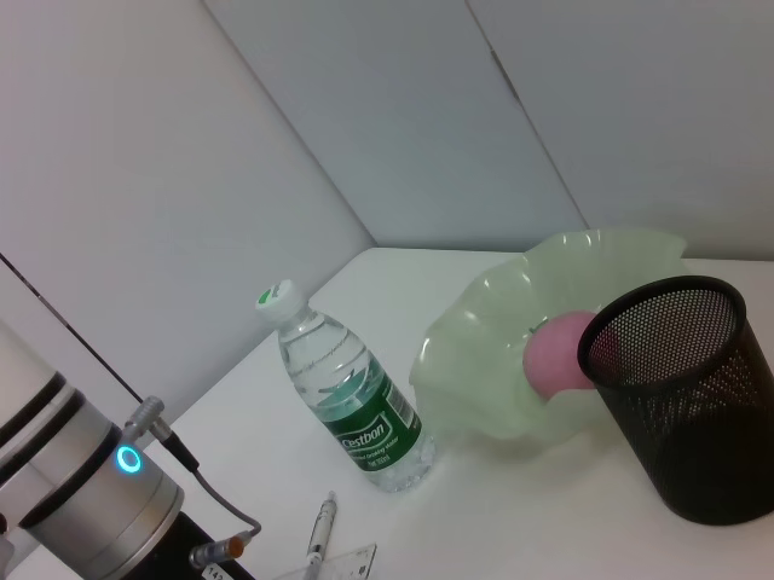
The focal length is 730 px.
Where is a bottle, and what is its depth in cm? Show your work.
Location: (340, 380)
Edges: (269, 289), (418, 480)
Span in the image = √((418 − 269)² + (480 − 289)²) = 242 px
Real span ≈ 18.0 cm
Distance = focal length × real span ÷ span in the image = 730 × 18.0 ÷ 242 = 54.3 cm
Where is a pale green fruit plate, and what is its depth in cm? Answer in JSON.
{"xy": [468, 381], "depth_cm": 57.3}
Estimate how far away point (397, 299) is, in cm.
82.7
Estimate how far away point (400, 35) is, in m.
0.667
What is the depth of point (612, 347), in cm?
40.4
